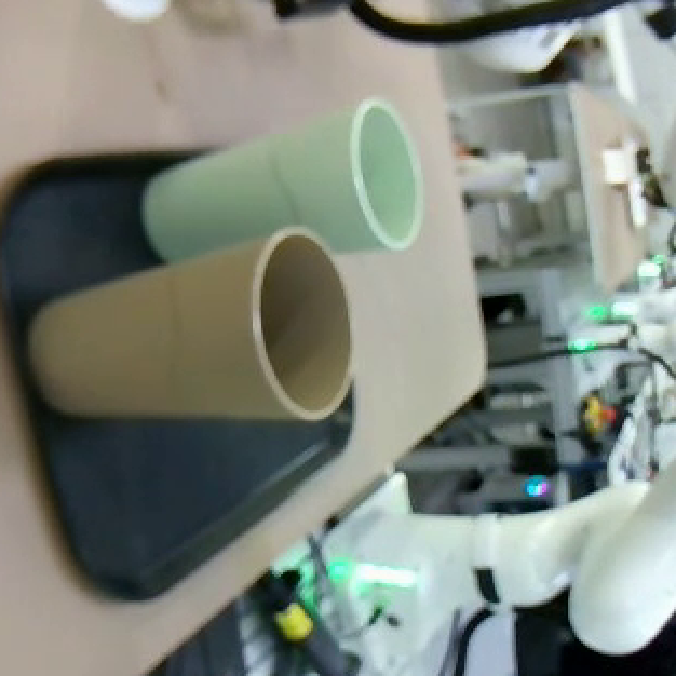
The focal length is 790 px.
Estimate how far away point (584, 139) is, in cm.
191.6
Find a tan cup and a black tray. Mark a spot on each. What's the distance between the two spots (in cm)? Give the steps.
Tan cup: pixel (227, 335), depth ≈ 31.6 cm
Black tray: pixel (154, 497), depth ≈ 48.0 cm
Offset in the image plane ≈ 10.8 cm
Depth offset = 48.0 − 31.6 = 16.4 cm
Total distance = √(offset in the image plane² + depth offset²) = √(10.8² + 16.4²) = 19.6 cm
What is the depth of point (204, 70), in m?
0.523
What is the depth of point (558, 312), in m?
2.208
